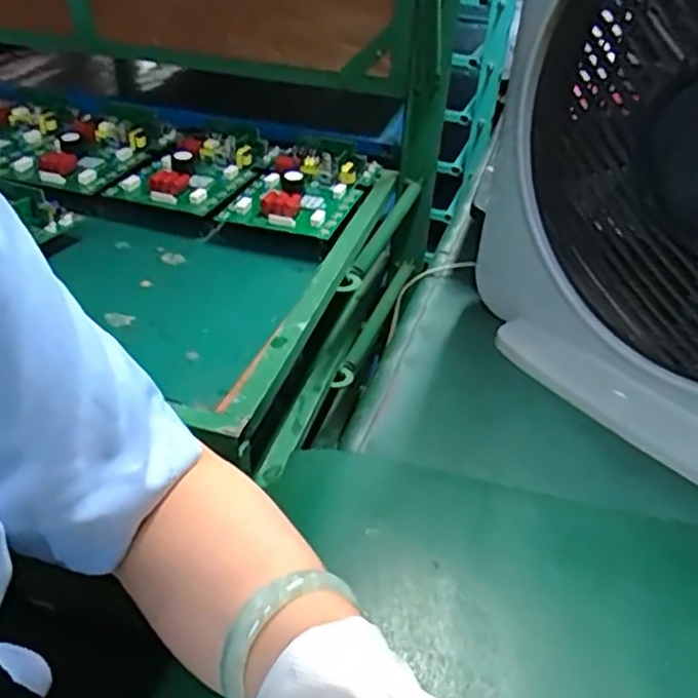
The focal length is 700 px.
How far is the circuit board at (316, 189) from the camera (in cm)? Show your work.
Edge pixels: (215, 219), (379, 167)
Real size ≈ 19.4 cm
Size in pixels = √((379 − 215)² + (219 − 167)²) = 172 px
Depth = focal length × real size ÷ size in pixels = 700 × 19.4 ÷ 172 = 79.0 cm
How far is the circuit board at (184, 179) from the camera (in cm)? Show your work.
Edge pixels: (101, 194), (268, 144)
Real size ≈ 20.3 cm
Size in pixels = √((268 − 101)² + (194 − 144)²) = 174 px
Depth = focal length × real size ÷ size in pixels = 700 × 20.3 ÷ 174 = 81.7 cm
